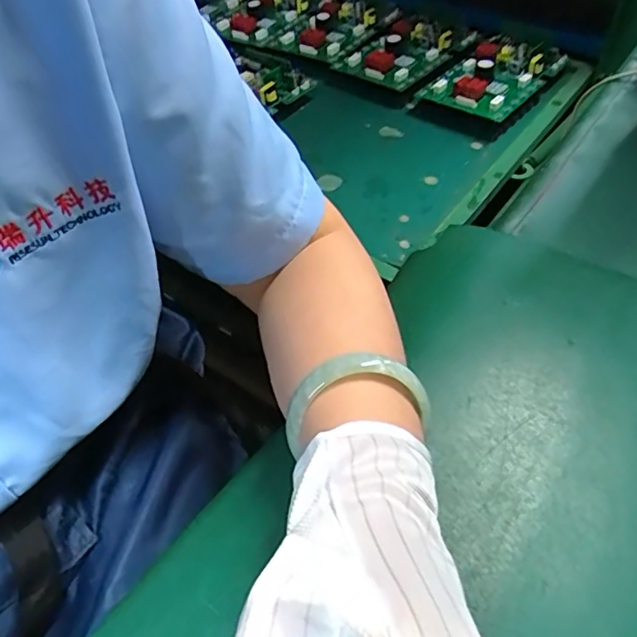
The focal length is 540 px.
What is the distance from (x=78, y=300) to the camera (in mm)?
266

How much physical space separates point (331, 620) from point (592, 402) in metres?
0.217

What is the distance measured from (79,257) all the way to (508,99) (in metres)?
0.592

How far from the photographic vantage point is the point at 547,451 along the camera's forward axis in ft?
0.943

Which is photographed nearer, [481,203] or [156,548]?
[156,548]

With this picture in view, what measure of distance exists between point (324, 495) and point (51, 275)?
0.162m

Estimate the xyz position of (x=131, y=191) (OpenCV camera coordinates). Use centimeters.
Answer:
(-8.6, -5.8, 24.8)

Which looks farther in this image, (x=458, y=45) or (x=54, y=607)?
(x=458, y=45)

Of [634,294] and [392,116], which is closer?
[634,294]

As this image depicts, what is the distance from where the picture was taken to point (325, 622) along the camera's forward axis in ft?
0.513

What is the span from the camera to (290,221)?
315mm

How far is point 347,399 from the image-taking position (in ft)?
0.816

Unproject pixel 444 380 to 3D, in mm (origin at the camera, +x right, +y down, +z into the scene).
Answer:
(73, 36, 316)

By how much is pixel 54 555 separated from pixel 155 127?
25.0cm

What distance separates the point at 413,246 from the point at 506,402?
0.284 m

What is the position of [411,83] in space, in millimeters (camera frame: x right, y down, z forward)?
(125, -314, 723)

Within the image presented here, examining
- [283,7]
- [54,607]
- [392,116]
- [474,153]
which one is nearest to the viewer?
[54,607]

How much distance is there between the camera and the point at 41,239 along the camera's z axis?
244mm

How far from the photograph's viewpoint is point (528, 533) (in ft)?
0.858

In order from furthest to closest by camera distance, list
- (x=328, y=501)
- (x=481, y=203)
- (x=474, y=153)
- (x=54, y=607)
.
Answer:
1. (x=474, y=153)
2. (x=481, y=203)
3. (x=54, y=607)
4. (x=328, y=501)

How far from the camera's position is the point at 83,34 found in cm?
21.0

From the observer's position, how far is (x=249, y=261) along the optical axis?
323 millimetres

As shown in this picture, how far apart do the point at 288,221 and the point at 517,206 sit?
0.198m
